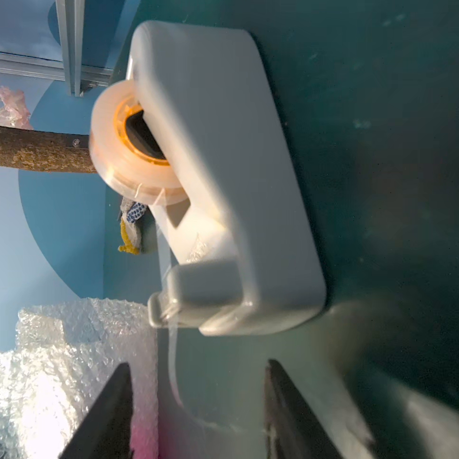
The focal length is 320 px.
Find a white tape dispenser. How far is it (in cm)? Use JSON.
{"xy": [226, 172], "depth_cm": 10.0}
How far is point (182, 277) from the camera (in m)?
0.090
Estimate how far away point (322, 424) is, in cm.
9.7
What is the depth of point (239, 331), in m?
0.104
